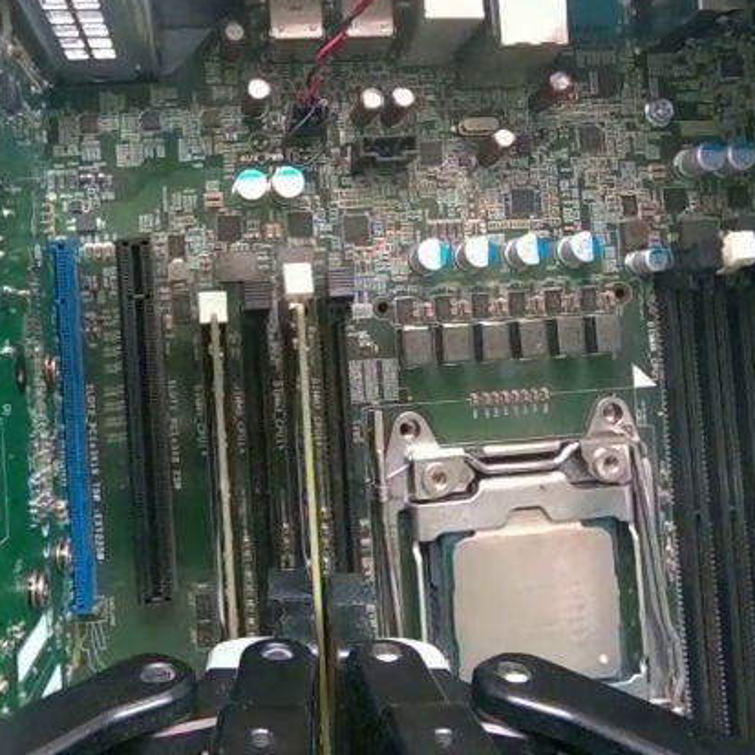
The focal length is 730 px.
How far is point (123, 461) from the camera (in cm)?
18.4
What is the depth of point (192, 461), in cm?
18.5
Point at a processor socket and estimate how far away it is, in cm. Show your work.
Location: (536, 591)
Endpoints: (454, 596), (619, 591)
Size in the image = sqrt((619 - 454)^2 + (596 - 591)^2) = 165 px
Real size: about 4.4 cm
Depth = focal length * real size / size in the image = 730 * 4.4 / 165 = 19.5 cm
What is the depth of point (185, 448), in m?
0.185
